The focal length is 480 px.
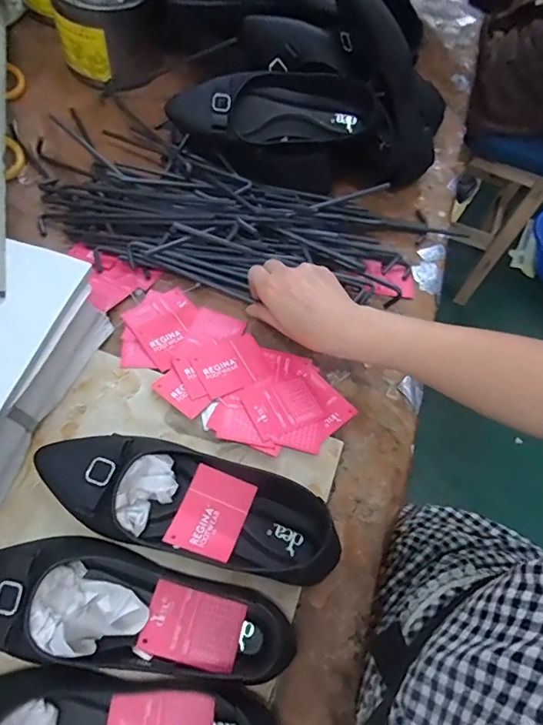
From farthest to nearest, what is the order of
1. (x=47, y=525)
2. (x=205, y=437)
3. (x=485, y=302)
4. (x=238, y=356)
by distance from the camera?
(x=485, y=302)
(x=238, y=356)
(x=205, y=437)
(x=47, y=525)

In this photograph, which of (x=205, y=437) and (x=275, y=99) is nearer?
(x=205, y=437)

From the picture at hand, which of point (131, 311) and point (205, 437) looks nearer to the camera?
point (205, 437)

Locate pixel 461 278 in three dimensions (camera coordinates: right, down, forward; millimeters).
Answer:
(618, -272, 1548)

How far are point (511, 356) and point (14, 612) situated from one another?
408 millimetres

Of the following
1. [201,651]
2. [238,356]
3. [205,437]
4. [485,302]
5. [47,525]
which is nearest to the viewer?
[201,651]

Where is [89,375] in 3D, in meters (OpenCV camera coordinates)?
(-0.177, 0.012, 0.462)

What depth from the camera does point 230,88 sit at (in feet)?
1.854

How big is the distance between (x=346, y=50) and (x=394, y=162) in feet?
0.459

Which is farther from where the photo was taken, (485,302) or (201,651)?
(485,302)

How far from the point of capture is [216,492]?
1.355ft

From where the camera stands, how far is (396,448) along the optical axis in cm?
47.5

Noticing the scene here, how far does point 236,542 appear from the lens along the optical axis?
0.391 metres

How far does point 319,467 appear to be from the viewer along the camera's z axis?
0.446 meters

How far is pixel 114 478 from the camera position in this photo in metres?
0.376

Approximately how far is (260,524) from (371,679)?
0.150 m

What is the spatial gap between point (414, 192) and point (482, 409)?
38.4 cm

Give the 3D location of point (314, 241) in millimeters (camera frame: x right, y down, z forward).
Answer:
(50, -139, 545)

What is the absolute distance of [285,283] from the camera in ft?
1.464

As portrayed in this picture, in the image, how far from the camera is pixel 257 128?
59.5cm

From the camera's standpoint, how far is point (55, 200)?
56.9 centimetres

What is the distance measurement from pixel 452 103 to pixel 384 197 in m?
0.257

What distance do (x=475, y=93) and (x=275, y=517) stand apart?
963mm
